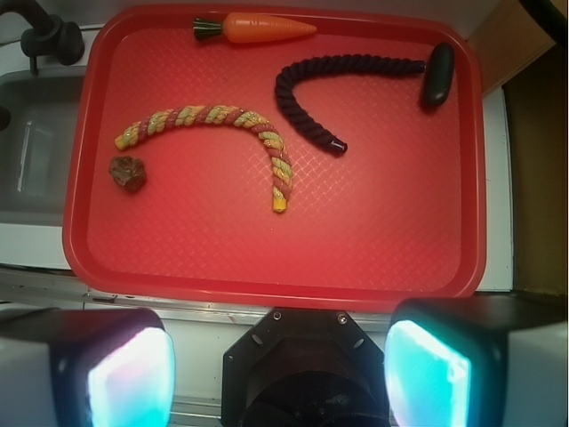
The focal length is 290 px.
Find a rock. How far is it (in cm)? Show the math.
Pixel: (127, 173)
Edges: (112, 160), (144, 183)
Size in the image = √((144 - 112)² + (183 - 160)²) = 39 px
True size ≈ 3.7 cm
Distance = focal length × true size / size in the image = 290 × 3.7 / 39 = 27.5 cm
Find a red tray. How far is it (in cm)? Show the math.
Pixel: (267, 258)
Edges: (74, 143), (483, 170)
Size in the image = √((483 - 74)² + (170 - 143)²) = 410 px
True size ≈ 41.9 cm
Distance = focal length × true size / size in the image = 290 × 41.9 / 410 = 29.6 cm
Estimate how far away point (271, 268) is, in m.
0.286
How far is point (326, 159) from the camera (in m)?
0.294
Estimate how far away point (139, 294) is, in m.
0.281
